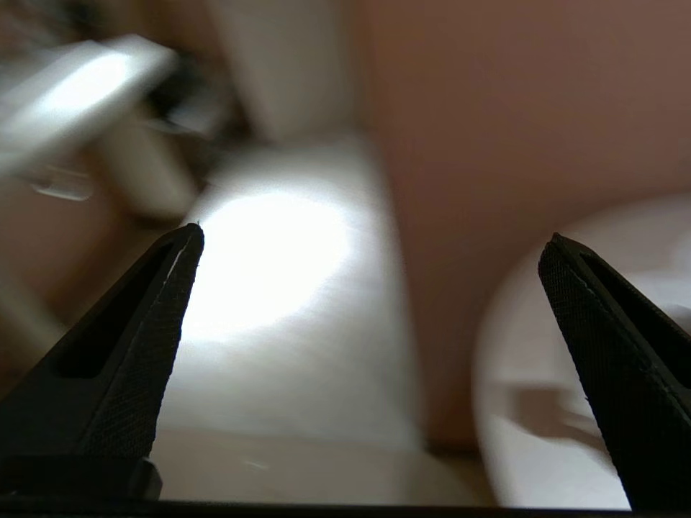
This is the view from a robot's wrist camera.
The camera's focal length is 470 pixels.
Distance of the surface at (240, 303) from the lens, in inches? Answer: The depth is 72.4 in.
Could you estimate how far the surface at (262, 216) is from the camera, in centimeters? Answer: About 223.6 cm.
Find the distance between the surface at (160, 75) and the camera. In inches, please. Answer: Approximately 86.9 in.
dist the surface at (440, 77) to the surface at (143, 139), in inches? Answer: Close to 73.4 in.
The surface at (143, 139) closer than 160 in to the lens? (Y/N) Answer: Y
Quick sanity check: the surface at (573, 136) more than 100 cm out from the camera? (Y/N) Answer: N
